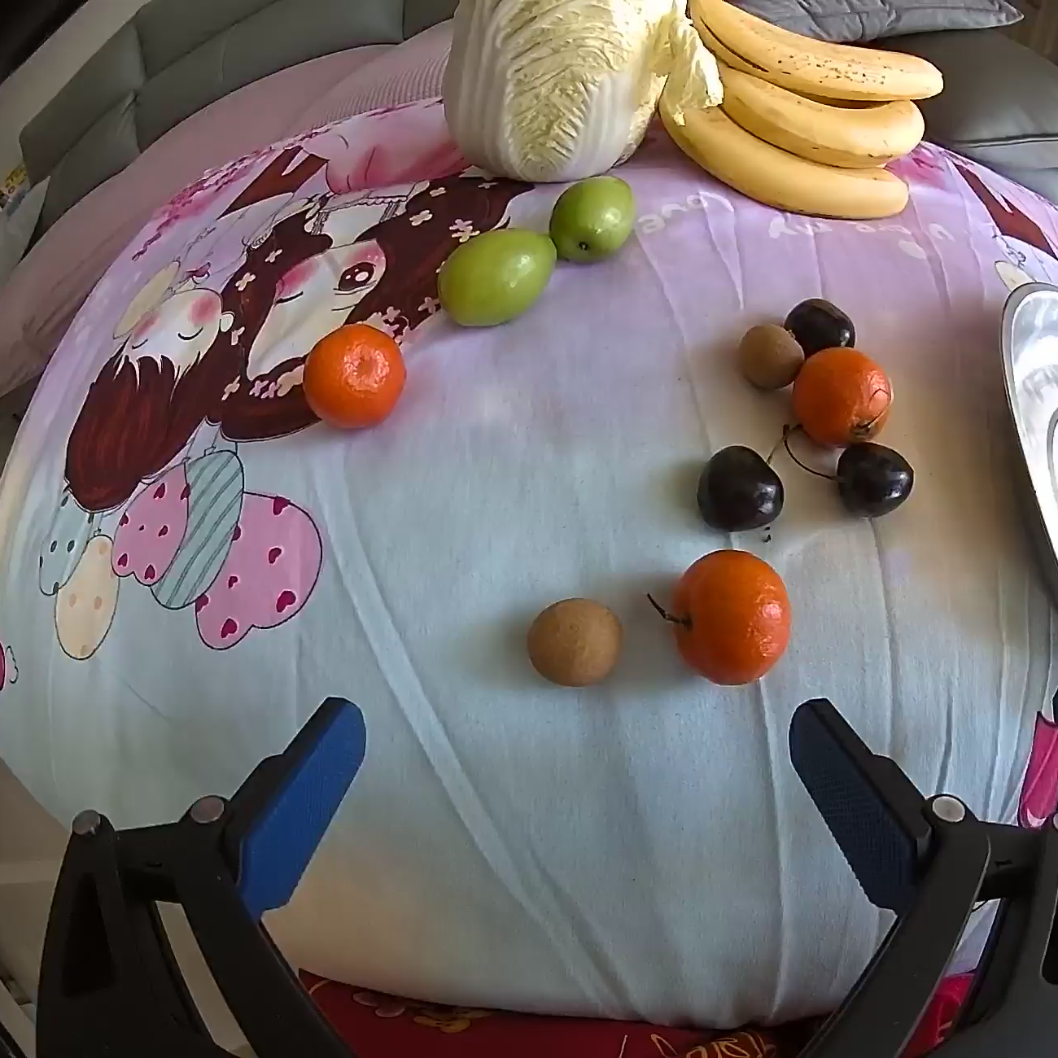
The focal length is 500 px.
To bring the cartoon-print cloth at (200, 563) to the middle of the view, should the viewport pan right or left?

left

To guide a person at the camera from the brown round kiwi-like fruit at (575, 637) to the tangerine at (354, 376), do I say go right or left?

left

Should someone behind the camera, looking the same way, grab the tangerine at (354, 376) with their left or right hand if they want to reach across their body?

right

